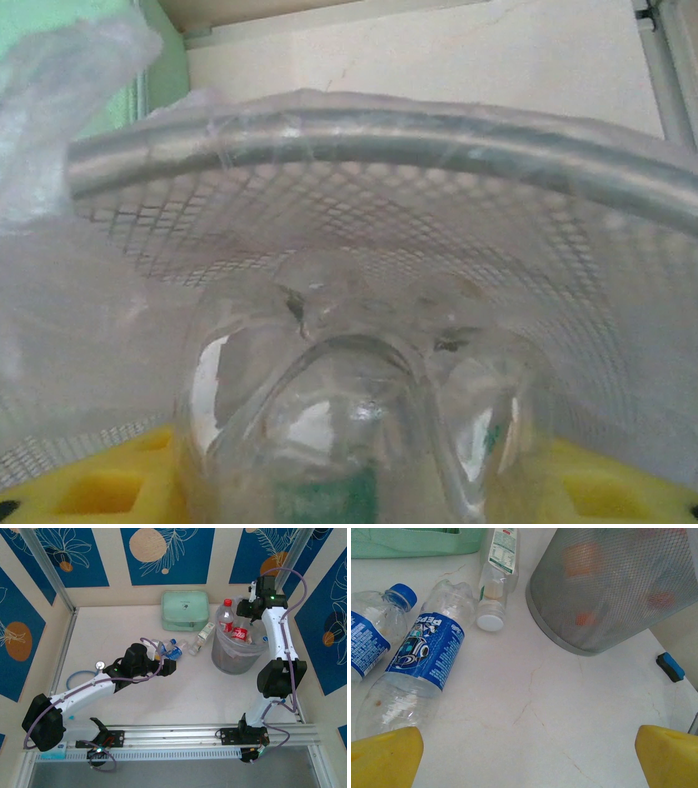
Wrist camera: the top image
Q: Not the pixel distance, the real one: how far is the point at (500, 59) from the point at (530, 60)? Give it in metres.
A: ~0.02 metres
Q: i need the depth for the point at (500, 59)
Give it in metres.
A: ~0.38 metres
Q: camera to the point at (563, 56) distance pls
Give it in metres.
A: ~0.37 metres
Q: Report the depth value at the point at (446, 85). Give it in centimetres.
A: ~37 centimetres
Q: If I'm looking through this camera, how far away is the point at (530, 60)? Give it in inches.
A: ~15 inches
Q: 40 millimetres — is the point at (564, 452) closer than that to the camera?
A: nope
